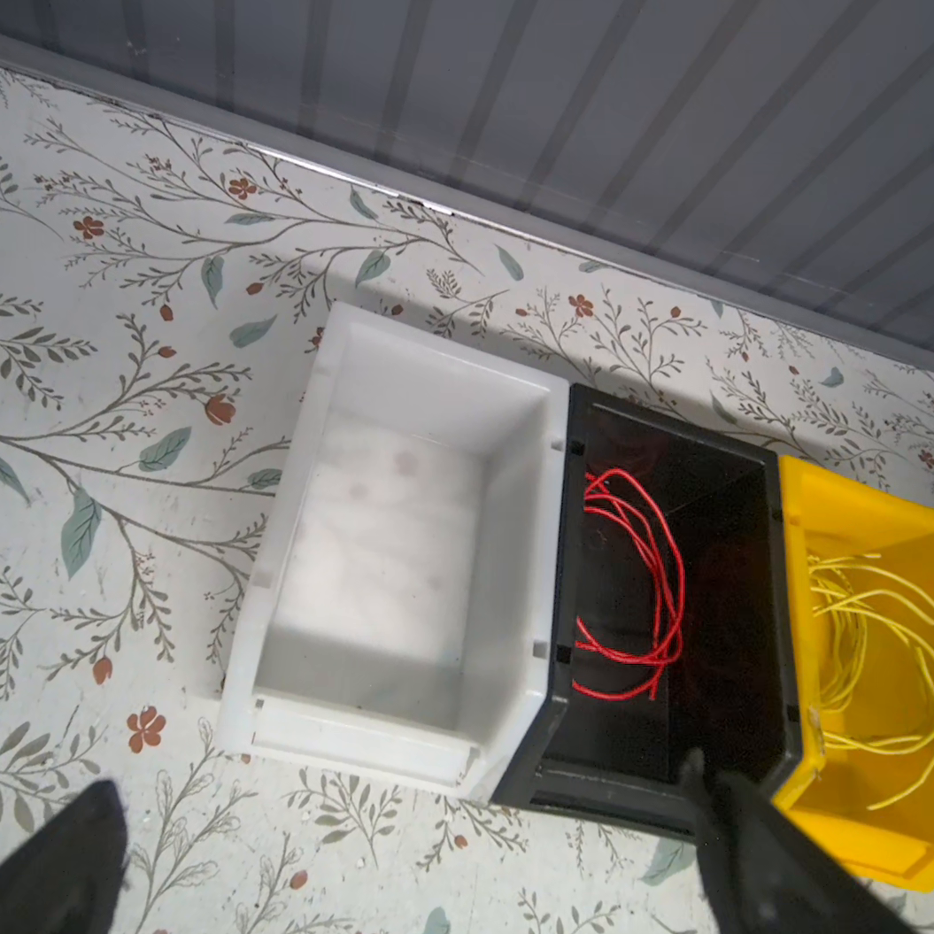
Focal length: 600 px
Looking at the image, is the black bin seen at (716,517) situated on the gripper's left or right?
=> Should be right.
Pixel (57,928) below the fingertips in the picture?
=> Yes.
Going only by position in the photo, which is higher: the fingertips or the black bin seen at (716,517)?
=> In the photo, the black bin seen at (716,517) appears higher than the fingertips.
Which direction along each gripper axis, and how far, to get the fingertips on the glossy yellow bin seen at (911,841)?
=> Go 24.8cm right, 19.5cm down and 12.1cm forward.
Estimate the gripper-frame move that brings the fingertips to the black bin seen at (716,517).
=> It's 17.3cm right, 8.2cm down and 22.3cm forward in the gripper's frame.
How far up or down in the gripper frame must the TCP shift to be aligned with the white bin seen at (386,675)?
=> You'd move 12.8cm down.
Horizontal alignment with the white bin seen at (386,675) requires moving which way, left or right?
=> Left, that's it.
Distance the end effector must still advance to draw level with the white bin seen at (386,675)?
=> That'd be 16.0cm.
